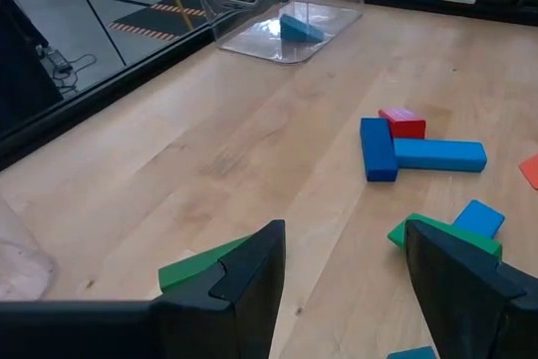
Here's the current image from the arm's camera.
[request] A crop window is centered on the blue block @ 421,154. To re-center it on the green block @ 177,272, which way should it slide, right or left?
[reply] Left.
[request] Viewed from the camera, which direction does the green block @ 177,272 move if it trades places with the blue block @ 421,154: right or left?
[reply] Right.
[request] Trimming the picture strip by strip from its bottom, does the green block @ 177,272 survive longer than the blue block @ 421,154?
[reply] No.
